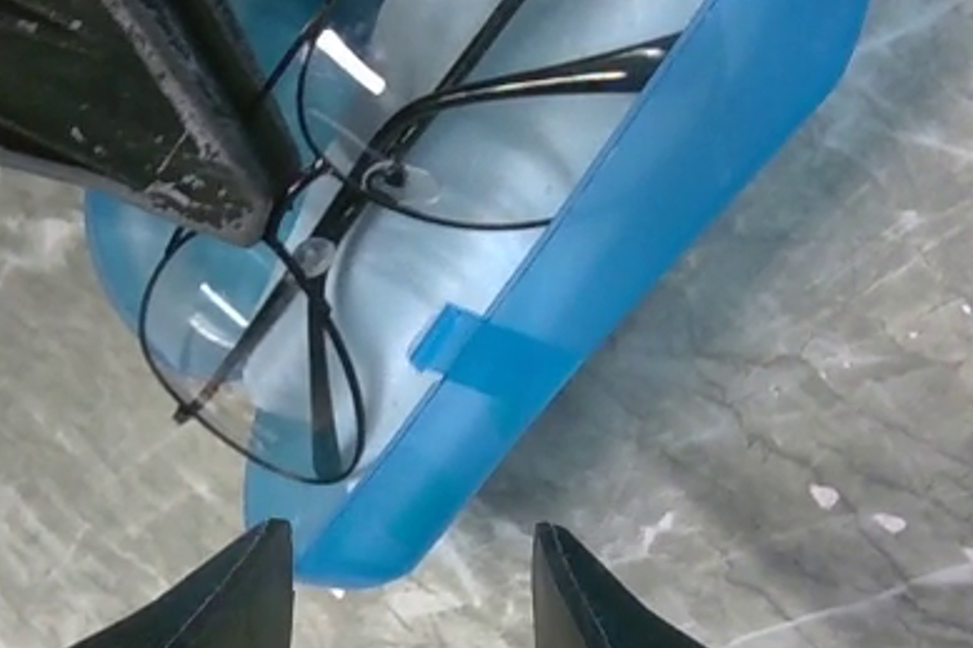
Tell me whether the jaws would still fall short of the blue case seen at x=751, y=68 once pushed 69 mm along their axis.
nope
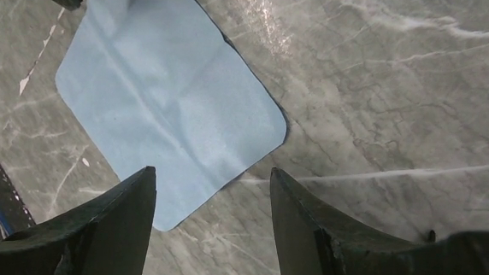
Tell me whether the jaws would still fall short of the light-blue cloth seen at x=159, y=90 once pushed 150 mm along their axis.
nope
